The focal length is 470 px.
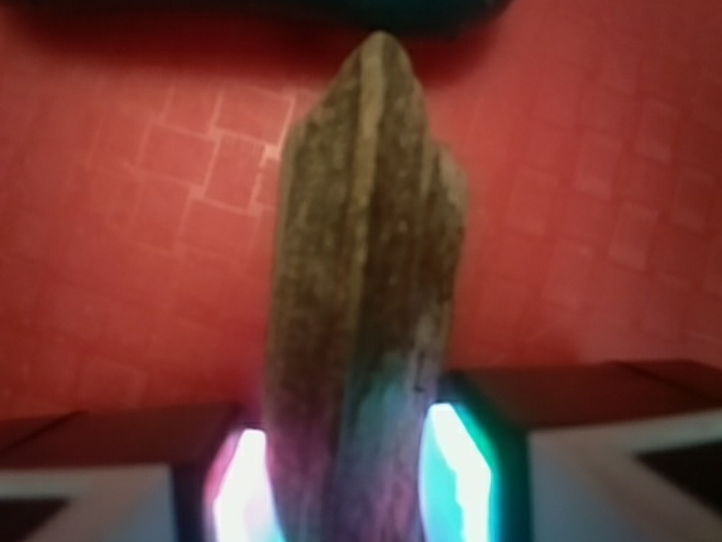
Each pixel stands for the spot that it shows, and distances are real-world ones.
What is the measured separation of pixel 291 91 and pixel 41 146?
45 mm

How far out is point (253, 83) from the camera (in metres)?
0.08

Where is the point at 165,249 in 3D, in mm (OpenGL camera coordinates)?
(-34, 4, -79)

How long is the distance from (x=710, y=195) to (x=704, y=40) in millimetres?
32

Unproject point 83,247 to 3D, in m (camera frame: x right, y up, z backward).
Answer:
(-0.048, 0.004, -0.078)

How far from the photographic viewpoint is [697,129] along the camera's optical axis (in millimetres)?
88

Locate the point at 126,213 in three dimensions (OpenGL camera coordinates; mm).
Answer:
(-41, 10, -78)

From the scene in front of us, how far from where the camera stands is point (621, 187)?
0.281 ft

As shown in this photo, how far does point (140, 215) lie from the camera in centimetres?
7.9

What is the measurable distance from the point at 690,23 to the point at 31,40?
0.13 metres

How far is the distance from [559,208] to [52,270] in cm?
9.0

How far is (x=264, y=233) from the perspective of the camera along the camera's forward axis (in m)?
0.08

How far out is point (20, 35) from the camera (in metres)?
0.08

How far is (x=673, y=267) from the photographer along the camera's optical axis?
8.7cm

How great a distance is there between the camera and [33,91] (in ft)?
0.25

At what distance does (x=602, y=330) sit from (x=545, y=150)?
0.04 meters

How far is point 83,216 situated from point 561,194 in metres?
0.09

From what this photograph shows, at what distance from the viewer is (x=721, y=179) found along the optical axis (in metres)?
0.09
